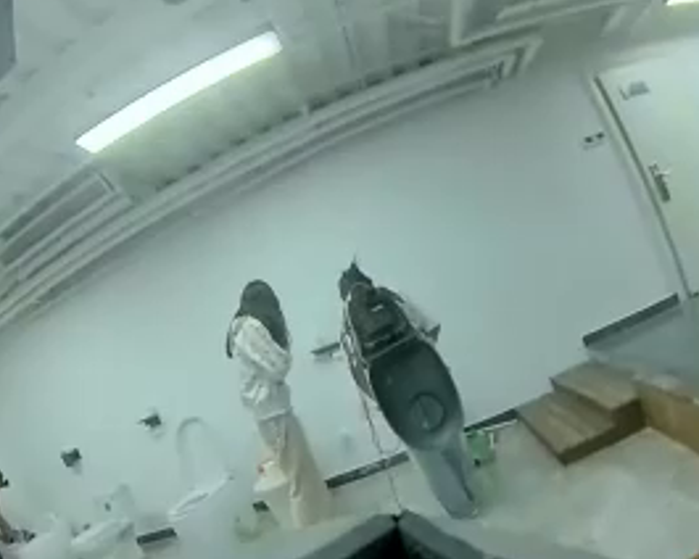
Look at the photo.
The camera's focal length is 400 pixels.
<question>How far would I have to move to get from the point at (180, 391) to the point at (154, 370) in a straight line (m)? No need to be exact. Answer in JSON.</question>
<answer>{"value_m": 0.3}</answer>
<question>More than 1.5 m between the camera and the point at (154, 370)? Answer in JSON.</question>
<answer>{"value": true}</answer>
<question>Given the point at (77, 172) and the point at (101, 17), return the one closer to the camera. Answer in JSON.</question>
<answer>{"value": "point at (101, 17)"}</answer>
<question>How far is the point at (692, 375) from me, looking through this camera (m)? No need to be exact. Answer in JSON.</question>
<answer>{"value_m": 1.4}</answer>
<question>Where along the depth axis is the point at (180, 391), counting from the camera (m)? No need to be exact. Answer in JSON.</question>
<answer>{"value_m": 3.3}</answer>
